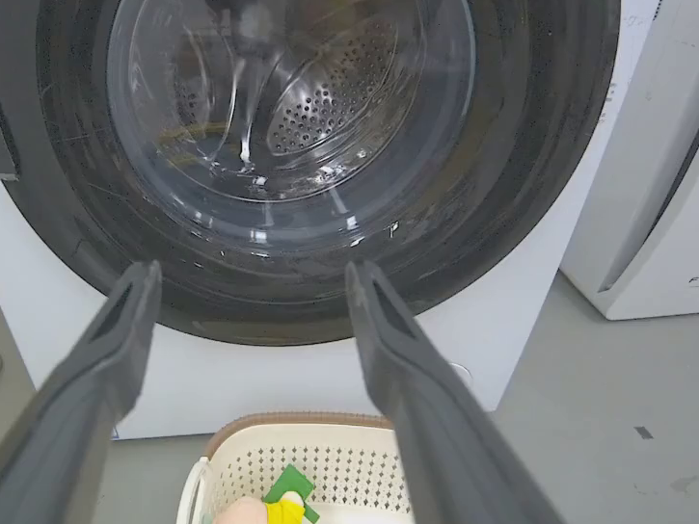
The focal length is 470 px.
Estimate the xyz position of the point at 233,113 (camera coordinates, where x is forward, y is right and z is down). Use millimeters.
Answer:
(424, -109, -140)

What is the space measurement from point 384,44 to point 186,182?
0.728 ft

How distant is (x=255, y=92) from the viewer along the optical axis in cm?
41.9

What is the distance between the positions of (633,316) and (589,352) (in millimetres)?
131

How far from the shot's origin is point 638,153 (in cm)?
81.7

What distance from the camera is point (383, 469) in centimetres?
56.0

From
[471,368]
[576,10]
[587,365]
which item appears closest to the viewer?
[576,10]

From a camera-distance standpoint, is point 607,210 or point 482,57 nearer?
point 482,57

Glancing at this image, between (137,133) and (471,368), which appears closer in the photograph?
(137,133)

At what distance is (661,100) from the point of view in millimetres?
760

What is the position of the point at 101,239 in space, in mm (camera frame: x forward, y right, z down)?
(390, -223, -20)

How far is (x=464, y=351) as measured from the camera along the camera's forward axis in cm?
61.7

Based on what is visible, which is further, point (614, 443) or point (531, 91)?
point (614, 443)

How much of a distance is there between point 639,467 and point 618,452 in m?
0.029

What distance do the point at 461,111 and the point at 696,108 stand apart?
19.02 inches

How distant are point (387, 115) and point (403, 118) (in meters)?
0.017

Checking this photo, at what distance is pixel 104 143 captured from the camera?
0.372 meters

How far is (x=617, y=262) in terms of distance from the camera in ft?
2.931

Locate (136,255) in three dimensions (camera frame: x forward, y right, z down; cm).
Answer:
(40.5, -19.6, -0.5)

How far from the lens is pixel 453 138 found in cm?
44.8

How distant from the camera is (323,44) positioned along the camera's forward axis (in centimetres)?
41.1

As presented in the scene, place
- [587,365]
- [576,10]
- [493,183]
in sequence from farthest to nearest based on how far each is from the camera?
1. [587,365]
2. [493,183]
3. [576,10]

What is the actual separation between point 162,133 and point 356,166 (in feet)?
0.636
